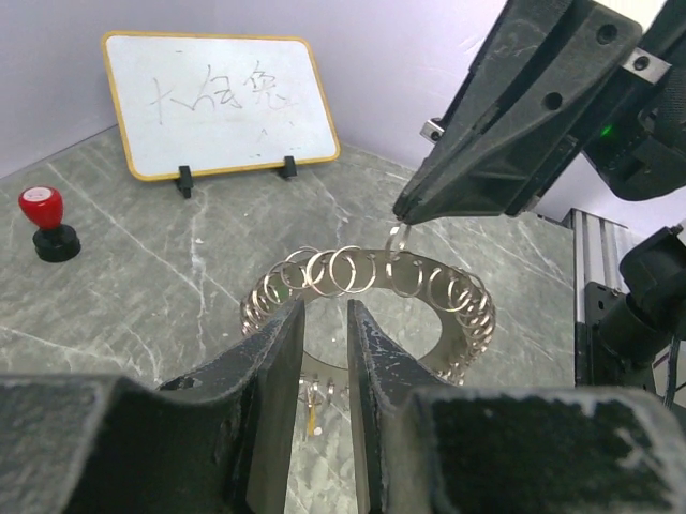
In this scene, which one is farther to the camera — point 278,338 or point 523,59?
point 523,59

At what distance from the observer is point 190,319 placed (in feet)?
1.374

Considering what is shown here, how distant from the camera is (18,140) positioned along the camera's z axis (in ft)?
1.785

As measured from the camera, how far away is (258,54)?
2.063 feet

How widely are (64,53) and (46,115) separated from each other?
8.6cm

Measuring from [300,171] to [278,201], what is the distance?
8.7 cm

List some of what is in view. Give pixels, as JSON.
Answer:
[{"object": "keyring", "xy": [362, 282]}]

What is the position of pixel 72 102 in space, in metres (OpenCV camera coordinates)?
(-0.383, -0.224, 0.590)

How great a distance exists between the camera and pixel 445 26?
62.0 cm

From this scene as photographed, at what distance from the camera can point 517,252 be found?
0.596 m

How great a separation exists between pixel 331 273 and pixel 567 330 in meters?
0.423

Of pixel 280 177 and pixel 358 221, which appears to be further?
pixel 280 177

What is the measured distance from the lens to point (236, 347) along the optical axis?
0.336 feet

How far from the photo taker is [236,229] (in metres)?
0.527

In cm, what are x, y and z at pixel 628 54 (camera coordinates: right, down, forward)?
(12.4, -8.9, 18.0)

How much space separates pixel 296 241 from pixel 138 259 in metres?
0.182

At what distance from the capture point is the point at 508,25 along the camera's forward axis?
0.186m
